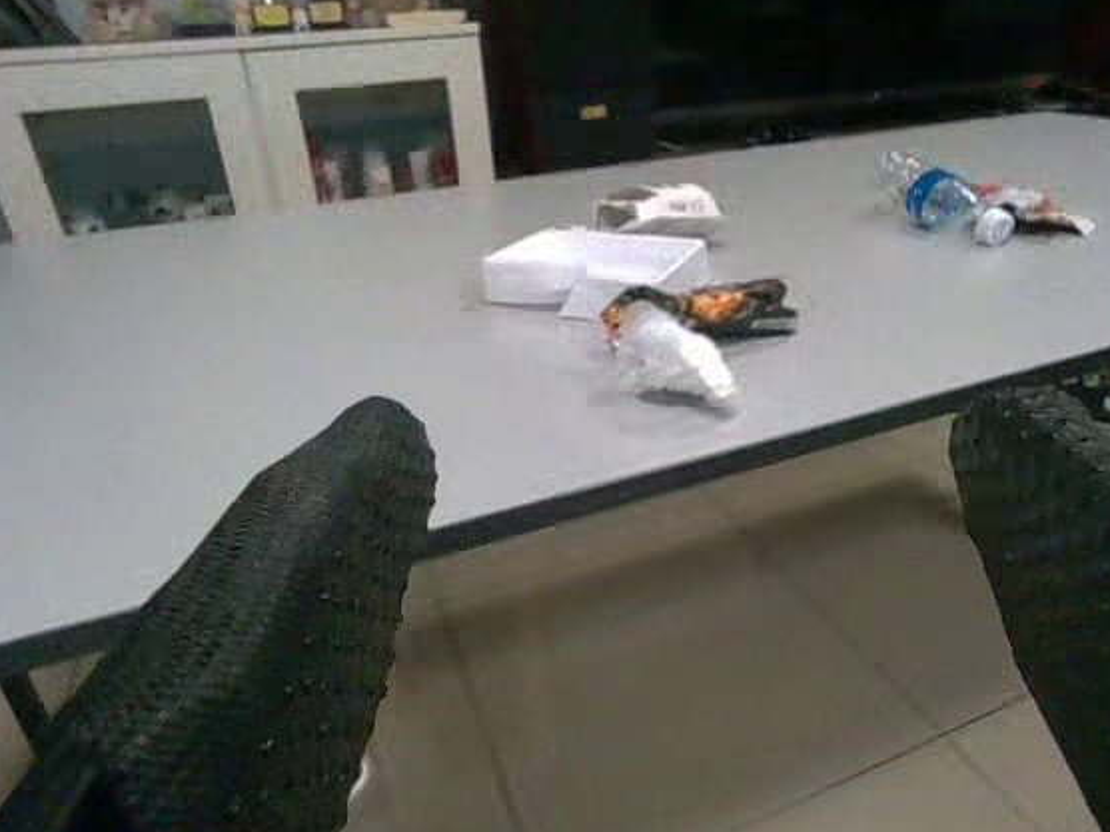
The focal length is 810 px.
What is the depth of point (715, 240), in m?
0.752
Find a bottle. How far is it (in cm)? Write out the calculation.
Location: (935, 196)
Endpoints: (932, 227), (955, 174)
Apparent size = √((955 − 932)² + (227 − 174)²) = 58 px
True size ≈ 5.0 cm
Depth = focal length × true size / apparent size = 810 × 5.0 / 58 = 69.8 cm
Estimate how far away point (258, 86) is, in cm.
122.7
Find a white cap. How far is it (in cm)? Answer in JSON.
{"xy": [993, 226], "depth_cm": 68.7}
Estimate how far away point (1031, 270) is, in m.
0.631
